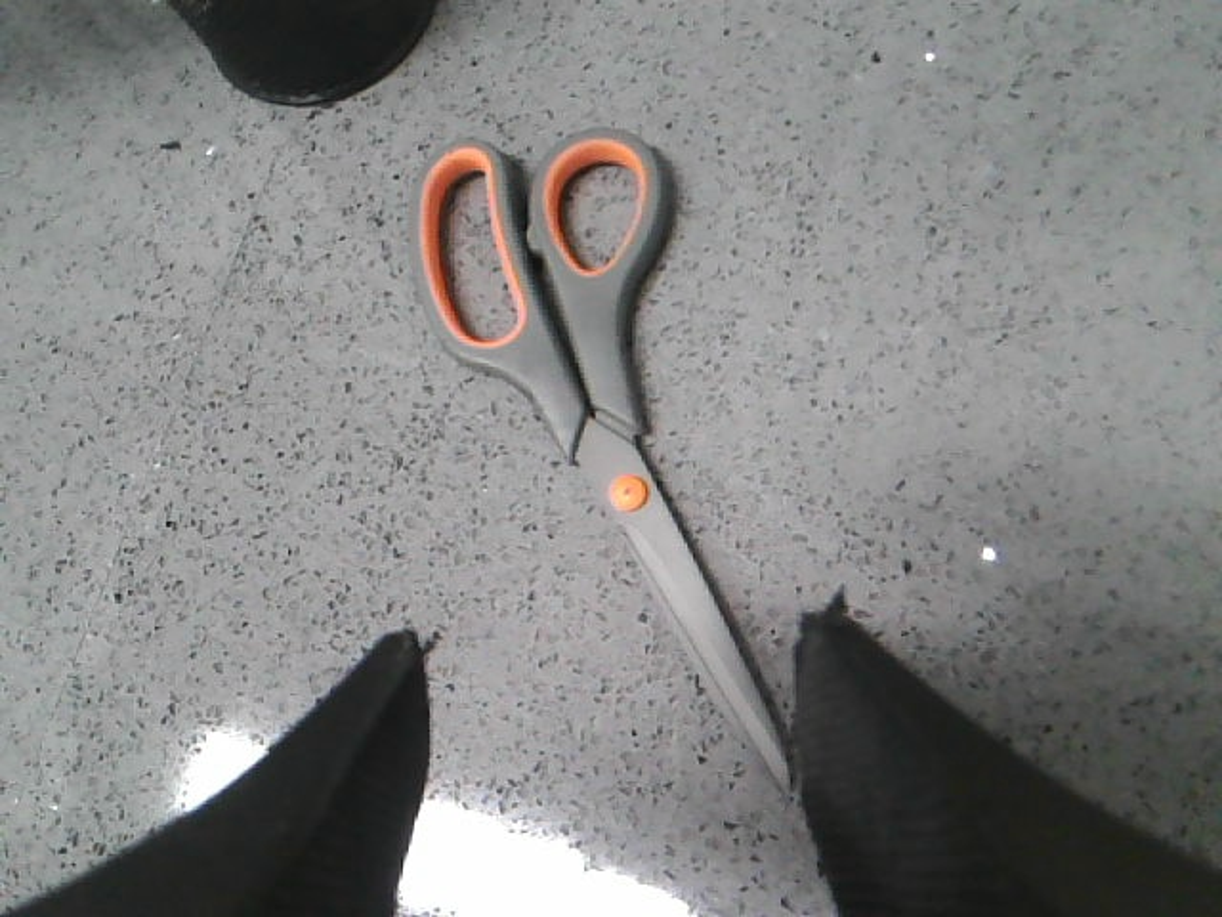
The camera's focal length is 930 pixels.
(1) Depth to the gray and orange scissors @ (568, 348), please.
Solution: 26.4 cm.
